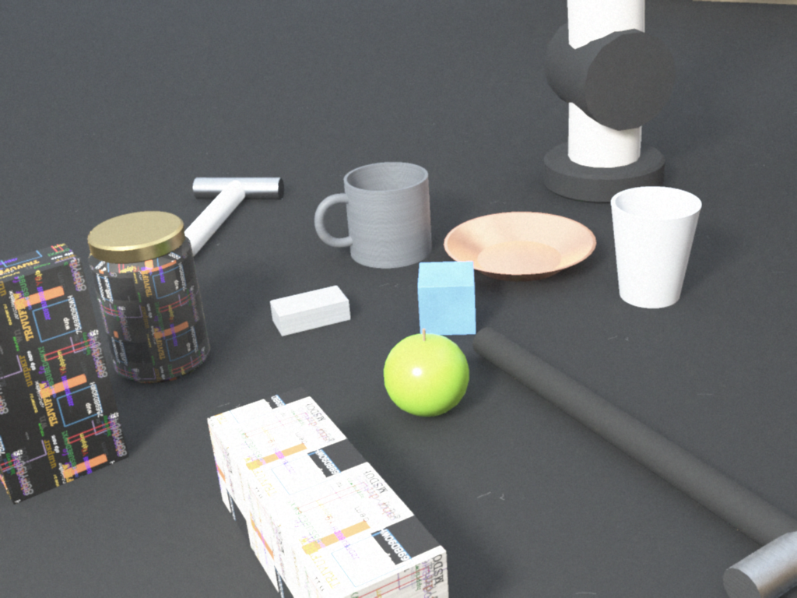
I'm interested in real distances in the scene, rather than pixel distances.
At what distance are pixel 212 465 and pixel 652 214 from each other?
1.532ft

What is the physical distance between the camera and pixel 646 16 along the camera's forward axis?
1975mm

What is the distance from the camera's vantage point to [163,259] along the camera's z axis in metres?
0.750

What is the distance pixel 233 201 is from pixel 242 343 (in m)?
0.318

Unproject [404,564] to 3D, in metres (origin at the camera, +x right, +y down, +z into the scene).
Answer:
(0.003, 0.138, 0.487)

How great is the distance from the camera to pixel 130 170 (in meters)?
1.299

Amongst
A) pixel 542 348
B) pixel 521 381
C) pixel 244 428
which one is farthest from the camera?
pixel 542 348

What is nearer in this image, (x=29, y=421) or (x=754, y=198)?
(x=29, y=421)

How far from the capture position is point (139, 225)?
774 millimetres

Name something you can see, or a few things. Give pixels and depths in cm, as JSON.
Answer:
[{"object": "jar", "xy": [149, 296], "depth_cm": 75.3}, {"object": "block", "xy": [310, 311], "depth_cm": 85.2}]

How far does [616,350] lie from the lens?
0.796 m

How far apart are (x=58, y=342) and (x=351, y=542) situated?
267 mm

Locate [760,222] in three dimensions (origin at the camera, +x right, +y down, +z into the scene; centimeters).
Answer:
(39.2, -8.3, 101.0)

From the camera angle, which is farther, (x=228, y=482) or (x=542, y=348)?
(x=542, y=348)

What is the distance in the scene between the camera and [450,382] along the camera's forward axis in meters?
0.696

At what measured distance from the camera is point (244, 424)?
0.609 meters

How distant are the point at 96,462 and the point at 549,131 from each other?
856 millimetres

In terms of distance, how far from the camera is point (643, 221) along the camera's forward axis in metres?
0.810
